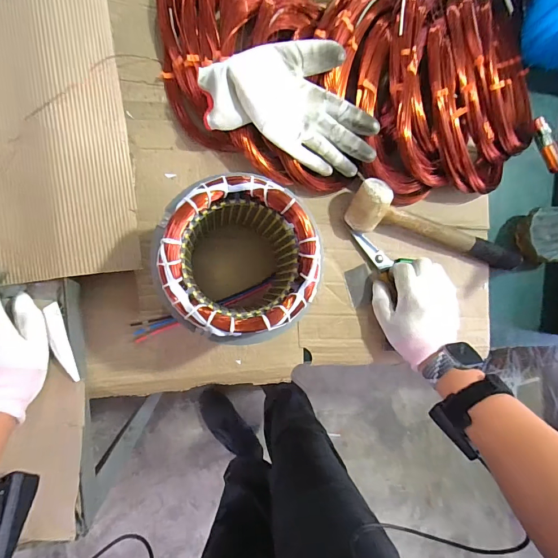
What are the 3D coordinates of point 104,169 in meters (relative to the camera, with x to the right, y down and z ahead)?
(-0.199, -0.125, 0.408)

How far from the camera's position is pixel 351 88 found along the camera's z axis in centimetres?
45.3

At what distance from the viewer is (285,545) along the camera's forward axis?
58.8 cm

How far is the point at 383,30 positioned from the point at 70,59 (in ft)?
1.216

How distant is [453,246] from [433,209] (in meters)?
0.097

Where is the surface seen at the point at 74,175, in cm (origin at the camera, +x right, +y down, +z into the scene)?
(-22.9, -11.6, 39.9)

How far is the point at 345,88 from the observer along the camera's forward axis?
17.82 inches

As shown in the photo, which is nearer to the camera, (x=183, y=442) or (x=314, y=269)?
(x=314, y=269)

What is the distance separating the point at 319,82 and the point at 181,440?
1.190 m

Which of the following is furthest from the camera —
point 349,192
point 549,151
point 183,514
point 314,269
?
point 183,514

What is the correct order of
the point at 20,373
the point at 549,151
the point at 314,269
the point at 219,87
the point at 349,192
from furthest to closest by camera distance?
1. the point at 549,151
2. the point at 349,192
3. the point at 219,87
4. the point at 20,373
5. the point at 314,269

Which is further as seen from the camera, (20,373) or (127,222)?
(127,222)

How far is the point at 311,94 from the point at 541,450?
16.95 inches

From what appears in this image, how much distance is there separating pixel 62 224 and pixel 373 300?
383 millimetres

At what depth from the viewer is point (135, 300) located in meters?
0.438

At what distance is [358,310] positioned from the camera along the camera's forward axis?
19.30 inches

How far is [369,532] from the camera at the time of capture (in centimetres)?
49.5

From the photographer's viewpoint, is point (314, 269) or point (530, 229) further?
point (530, 229)

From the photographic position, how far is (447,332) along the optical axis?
0.455m

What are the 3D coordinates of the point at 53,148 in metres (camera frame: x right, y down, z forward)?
(-0.249, -0.144, 0.395)

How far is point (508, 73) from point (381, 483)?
1.329 metres

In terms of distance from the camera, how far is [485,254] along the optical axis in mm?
498

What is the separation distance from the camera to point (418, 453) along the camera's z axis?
4.367 ft
